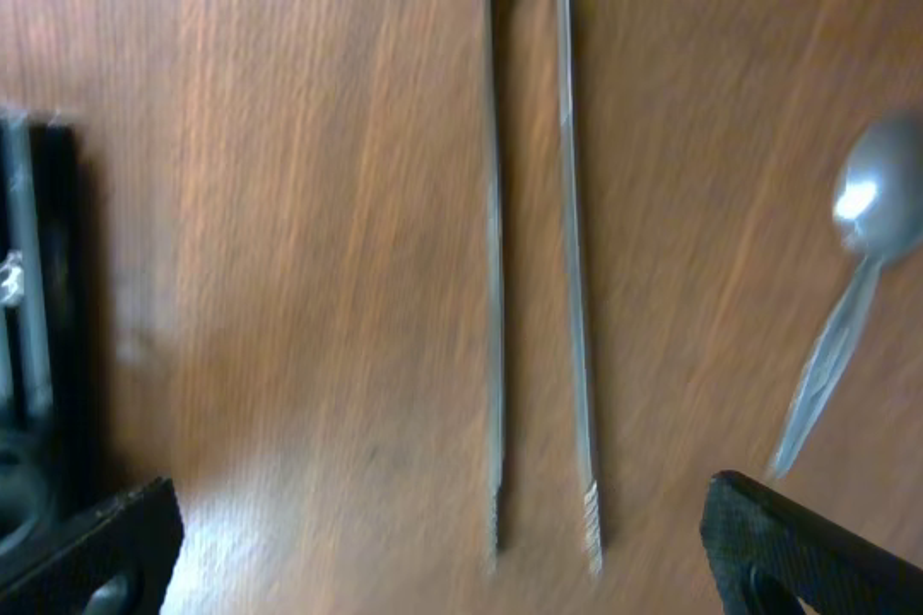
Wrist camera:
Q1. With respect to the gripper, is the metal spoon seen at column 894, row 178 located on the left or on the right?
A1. Right

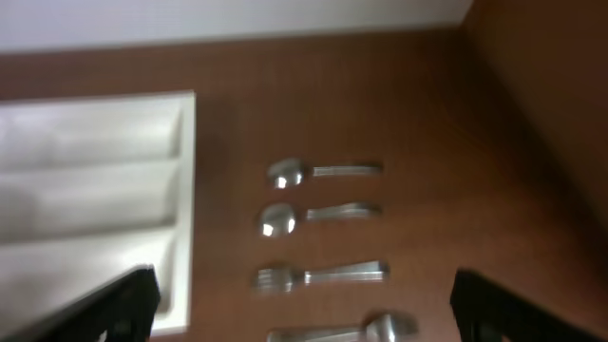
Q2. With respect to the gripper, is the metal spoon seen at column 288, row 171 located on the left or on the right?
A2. Left

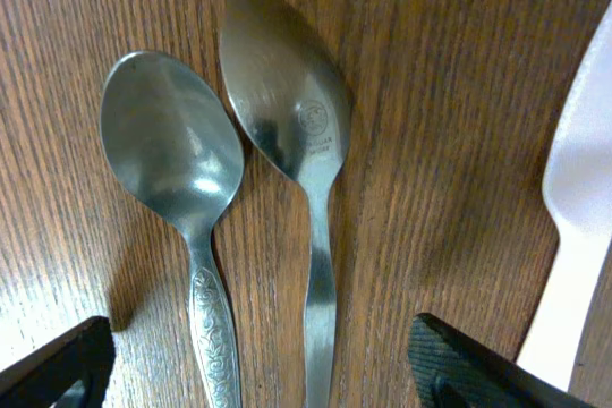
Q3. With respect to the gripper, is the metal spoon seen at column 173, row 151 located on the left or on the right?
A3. Left

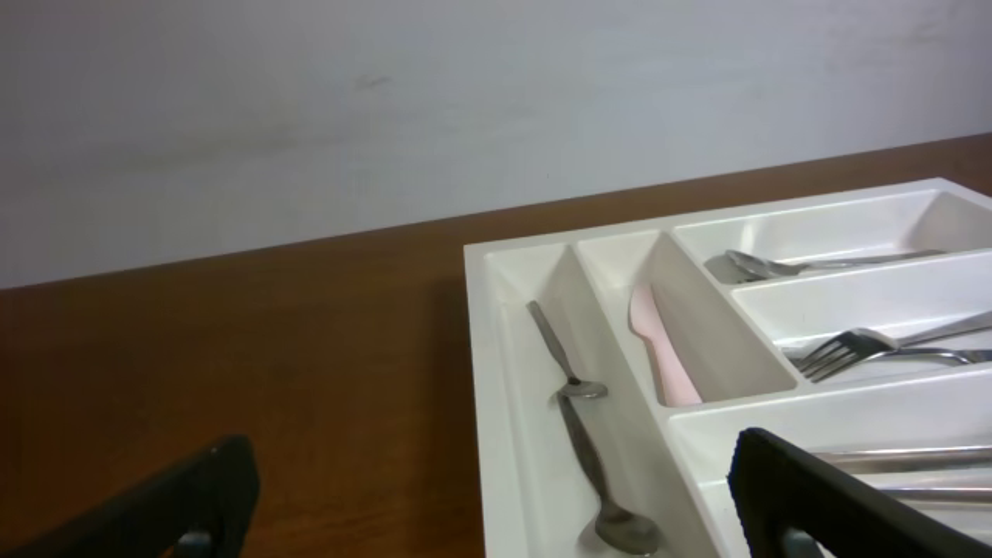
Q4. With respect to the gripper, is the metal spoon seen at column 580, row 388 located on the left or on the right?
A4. Right

